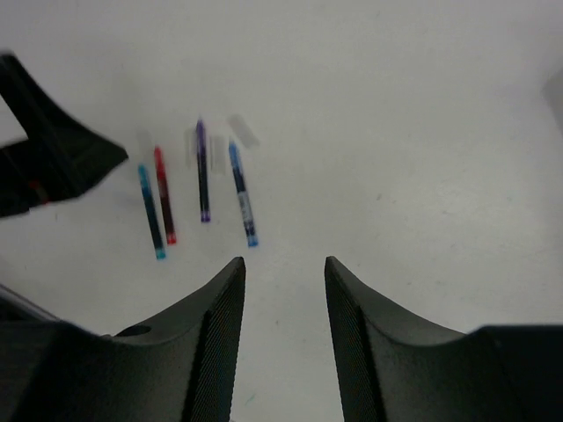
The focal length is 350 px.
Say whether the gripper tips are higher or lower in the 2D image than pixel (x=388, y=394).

The gripper tips are higher in the 2D image.

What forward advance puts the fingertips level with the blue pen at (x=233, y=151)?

Something like 210mm.

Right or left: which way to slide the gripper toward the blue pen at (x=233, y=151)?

left

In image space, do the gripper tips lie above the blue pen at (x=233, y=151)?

No.

